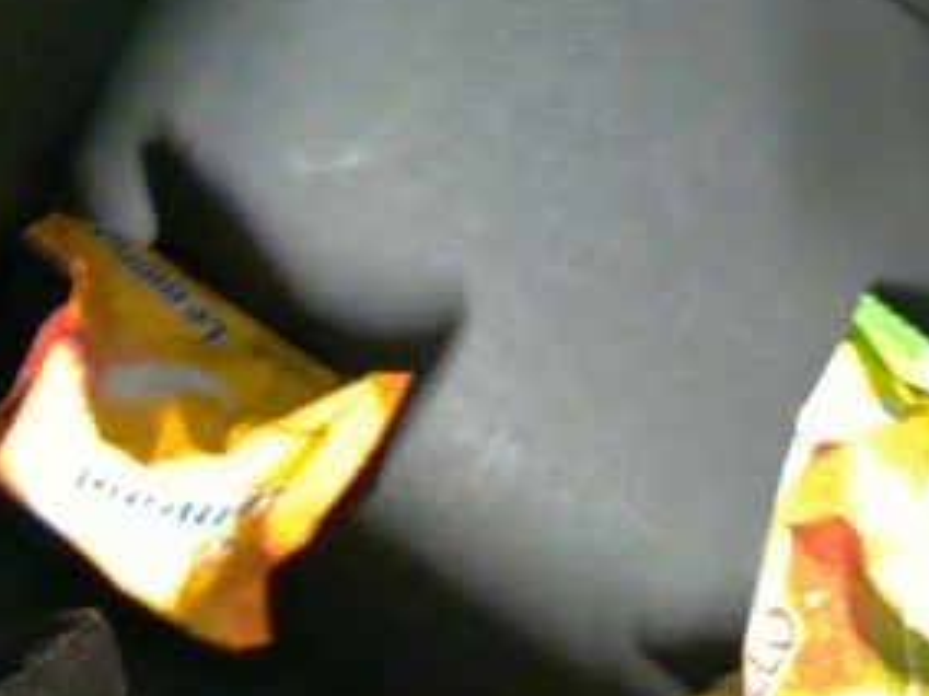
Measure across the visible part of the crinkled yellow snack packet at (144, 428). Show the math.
Physical span ≈ 5.8 cm
Edge pixels: (24, 369), (324, 516)
Span in pixels = √((324 - 24)² + (516 - 369)²) = 334 px
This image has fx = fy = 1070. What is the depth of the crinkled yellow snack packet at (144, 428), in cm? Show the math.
Distance = focal length · physical span / span in pixels = 1070 · 5.8 / 334 = 18.6 cm
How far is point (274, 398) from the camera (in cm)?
19.0
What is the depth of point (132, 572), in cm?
18.2
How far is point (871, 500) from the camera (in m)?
0.180
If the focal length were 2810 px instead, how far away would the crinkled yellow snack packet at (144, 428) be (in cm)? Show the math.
Distance = focal length · physical span / span in pixels = 2810 · 5.8 / 334 = 48.8 cm
